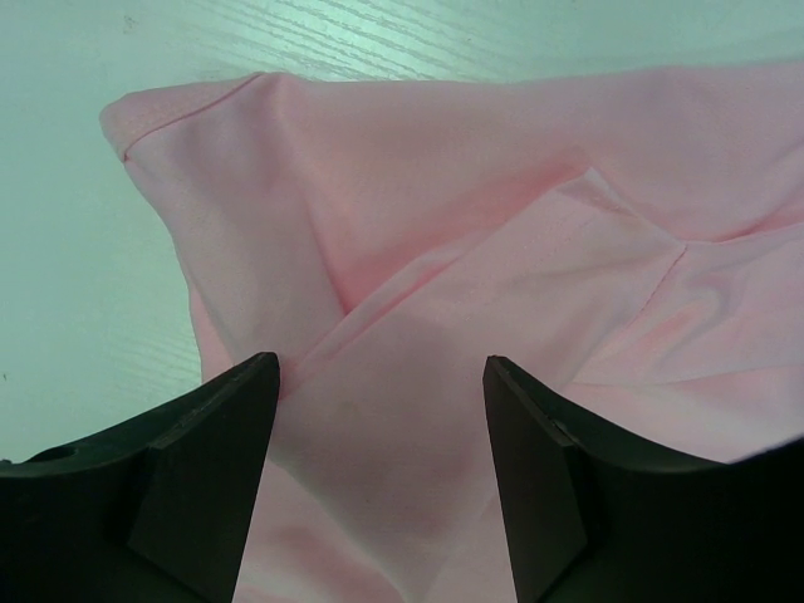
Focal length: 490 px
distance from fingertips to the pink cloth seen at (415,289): 3.4 centimetres
